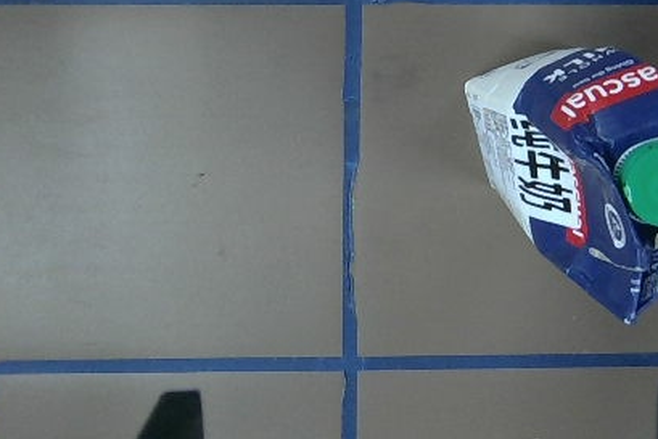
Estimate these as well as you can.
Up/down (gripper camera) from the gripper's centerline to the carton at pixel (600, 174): up
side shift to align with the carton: right by 7 cm
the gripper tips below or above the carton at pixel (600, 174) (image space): below
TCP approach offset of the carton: 12 cm
